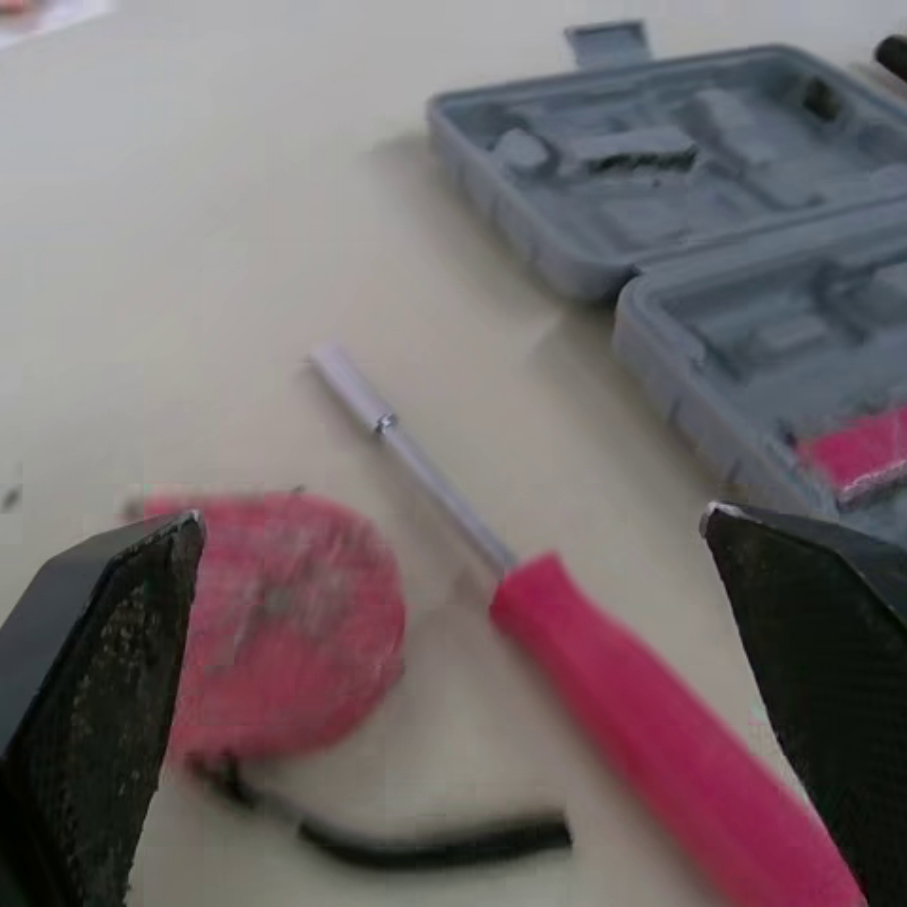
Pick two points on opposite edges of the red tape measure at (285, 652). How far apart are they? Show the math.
True span ≈ 5.8 cm
Endpoints: (267, 494), (297, 753)
Span in the image = √((297 − 267)² + (753 − 494)²) = 261 px
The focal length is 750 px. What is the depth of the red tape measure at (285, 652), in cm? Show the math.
Distance = focal length × true span ÷ span in the image = 750 × 5.8 ÷ 261 = 16.7 cm
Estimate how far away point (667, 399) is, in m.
0.211
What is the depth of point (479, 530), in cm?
18.3
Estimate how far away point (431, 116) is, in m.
0.293
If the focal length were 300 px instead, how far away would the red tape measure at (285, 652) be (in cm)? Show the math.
Distance = focal length × true span ÷ span in the image = 300 × 5.8 ÷ 261 = 6.7 cm
